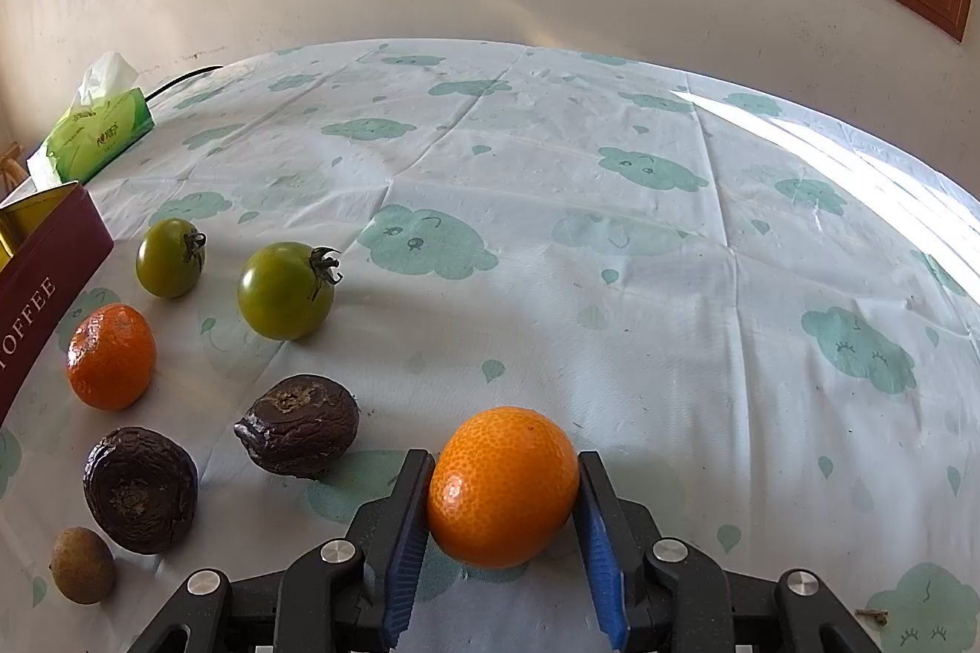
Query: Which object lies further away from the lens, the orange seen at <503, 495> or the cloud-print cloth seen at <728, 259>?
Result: Probably the cloud-print cloth.
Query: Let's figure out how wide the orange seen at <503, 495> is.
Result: 0.032 m, roughly.
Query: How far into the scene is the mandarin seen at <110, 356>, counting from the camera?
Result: I'd say 0.121 m.
